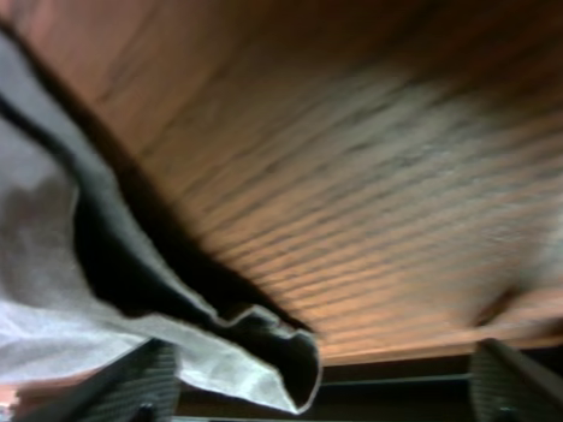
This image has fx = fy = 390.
(1) Is the cloth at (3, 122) positioned to the left or right of the gripper in this frame?
Solution: left
(2) distance from camera to the cloth? [cm] Leave out the unit.
Solution: 5.0
(3) Up or down in my own frame, to aim at the cloth?
Solution: up
